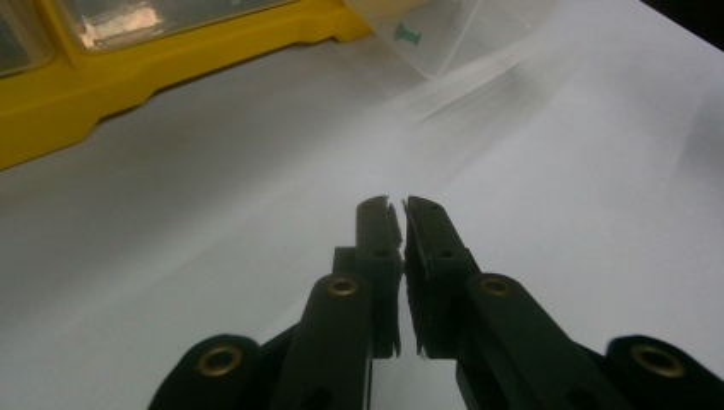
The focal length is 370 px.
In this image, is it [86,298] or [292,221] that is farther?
[292,221]

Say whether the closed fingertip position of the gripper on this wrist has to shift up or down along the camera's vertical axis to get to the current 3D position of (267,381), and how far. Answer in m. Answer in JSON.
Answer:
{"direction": "down", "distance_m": 0.022}

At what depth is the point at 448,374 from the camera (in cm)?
13.7

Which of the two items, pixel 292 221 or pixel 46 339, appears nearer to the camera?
pixel 46 339

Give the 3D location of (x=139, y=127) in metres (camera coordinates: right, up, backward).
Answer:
(-0.094, 0.033, -0.156)

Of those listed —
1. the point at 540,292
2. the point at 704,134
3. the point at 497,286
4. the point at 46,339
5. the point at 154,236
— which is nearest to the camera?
the point at 497,286

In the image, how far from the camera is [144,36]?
0.15m

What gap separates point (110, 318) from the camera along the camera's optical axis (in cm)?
11.8

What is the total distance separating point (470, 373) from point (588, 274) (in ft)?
0.45

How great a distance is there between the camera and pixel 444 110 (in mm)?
214

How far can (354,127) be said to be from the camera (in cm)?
18.9

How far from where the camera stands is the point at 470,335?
0.07 meters

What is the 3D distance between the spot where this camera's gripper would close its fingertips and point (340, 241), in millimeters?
45

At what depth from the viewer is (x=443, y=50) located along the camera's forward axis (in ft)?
0.56

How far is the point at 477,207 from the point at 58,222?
172 mm

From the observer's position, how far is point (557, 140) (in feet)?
0.74

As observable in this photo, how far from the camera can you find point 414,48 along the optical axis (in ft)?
0.58

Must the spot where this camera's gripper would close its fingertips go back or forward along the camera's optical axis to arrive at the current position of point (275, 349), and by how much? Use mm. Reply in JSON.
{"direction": "back", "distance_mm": 50}

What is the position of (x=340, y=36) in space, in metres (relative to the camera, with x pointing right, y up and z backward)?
(-0.012, 0.097, -0.212)

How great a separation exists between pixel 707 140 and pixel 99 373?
38.5cm

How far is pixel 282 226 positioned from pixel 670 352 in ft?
0.40

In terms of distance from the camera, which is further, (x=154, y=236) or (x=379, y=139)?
(x=379, y=139)

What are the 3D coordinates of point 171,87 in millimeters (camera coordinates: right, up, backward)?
(-88, 54, -171)

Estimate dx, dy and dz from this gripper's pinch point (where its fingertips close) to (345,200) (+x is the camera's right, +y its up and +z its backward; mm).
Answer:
(-17, 9, -51)

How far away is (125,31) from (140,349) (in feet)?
0.38

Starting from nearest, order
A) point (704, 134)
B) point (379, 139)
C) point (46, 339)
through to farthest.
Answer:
point (46, 339) → point (379, 139) → point (704, 134)

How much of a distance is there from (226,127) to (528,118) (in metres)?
0.18
